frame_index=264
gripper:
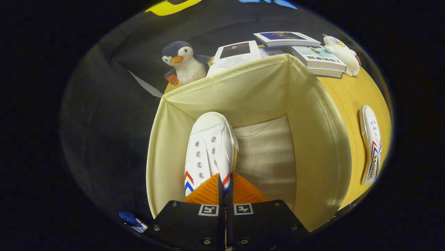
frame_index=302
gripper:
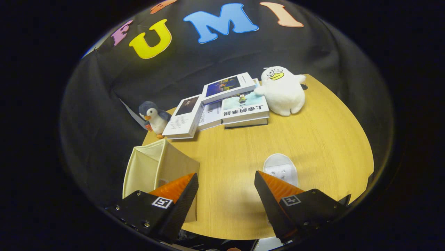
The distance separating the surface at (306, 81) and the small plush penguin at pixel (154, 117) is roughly 83 cm.
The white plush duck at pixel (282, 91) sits 31 cm from the camera.
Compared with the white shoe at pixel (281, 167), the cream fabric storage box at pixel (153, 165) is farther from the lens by 12 cm.
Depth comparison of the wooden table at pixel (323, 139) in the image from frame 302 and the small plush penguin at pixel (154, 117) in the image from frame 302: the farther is the small plush penguin.
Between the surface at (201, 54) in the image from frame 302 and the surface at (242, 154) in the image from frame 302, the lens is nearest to the surface at (242, 154) in the image from frame 302.
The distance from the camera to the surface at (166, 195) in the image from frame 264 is 12 cm.
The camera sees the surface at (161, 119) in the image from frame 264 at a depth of 15 cm.
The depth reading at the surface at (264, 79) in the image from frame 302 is 36 cm.
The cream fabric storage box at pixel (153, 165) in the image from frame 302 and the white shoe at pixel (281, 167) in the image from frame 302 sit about 43 cm from each other.
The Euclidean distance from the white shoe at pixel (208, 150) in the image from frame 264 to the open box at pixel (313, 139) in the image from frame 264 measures 13 cm.
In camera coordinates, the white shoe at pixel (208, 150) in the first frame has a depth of 14 cm.
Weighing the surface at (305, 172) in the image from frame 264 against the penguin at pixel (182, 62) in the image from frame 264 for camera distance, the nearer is the surface at (305, 172) in the image from frame 264.
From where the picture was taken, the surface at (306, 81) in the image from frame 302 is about 46 cm away.
